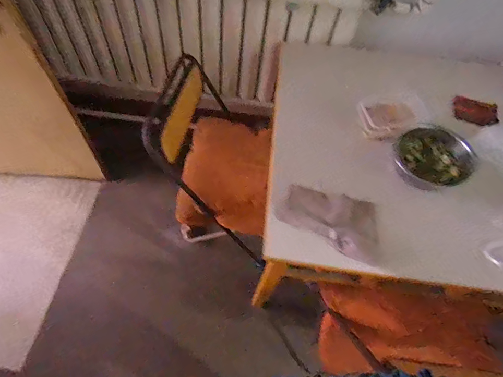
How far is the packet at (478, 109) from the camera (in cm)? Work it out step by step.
Edge pixels: (451, 106), (498, 117)
Physical size ≈ 15.2 cm
Size in the image = √((498 - 451)² + (117 - 106)²) = 48 px
Focal length ≈ 300 px
Depth = focal length × physical size / size in the image = 300 × 15.2 / 48 = 95.0 cm
